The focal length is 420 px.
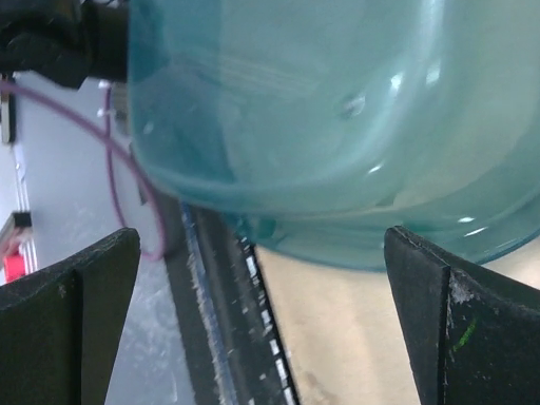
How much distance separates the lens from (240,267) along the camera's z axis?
0.304 meters

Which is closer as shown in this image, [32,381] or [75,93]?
[32,381]

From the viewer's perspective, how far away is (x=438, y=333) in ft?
0.348

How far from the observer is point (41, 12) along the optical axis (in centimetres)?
25.7

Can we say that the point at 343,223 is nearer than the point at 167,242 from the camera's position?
Yes

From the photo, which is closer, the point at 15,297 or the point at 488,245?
the point at 15,297

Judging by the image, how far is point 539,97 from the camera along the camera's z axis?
166mm

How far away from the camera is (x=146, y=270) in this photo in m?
0.398

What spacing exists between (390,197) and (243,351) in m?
0.163

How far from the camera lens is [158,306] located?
1.258 ft

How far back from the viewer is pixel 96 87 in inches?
18.64

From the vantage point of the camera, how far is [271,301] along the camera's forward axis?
0.938 feet

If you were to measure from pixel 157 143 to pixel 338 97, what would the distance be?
0.514 ft

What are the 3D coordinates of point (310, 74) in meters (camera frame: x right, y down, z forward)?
(0.025, -0.079, 0.252)

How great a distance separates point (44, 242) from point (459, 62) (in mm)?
647

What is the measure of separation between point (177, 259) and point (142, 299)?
0.078m

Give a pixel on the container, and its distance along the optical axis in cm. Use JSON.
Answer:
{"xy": [341, 70], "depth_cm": 23.6}

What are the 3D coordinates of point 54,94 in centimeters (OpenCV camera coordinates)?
(-31.4, -15.7, 58.9)
